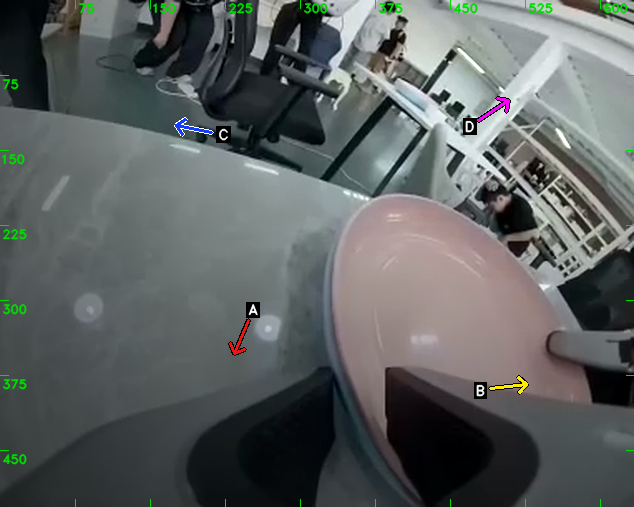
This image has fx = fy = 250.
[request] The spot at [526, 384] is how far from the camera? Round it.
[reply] 15 centimetres.
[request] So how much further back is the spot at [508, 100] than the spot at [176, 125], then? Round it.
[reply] 80 centimetres.
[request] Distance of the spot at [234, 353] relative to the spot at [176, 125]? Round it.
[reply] 173 centimetres.
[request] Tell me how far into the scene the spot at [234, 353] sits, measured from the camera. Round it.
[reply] 12 centimetres.
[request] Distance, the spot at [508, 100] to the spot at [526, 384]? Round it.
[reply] 353 centimetres.
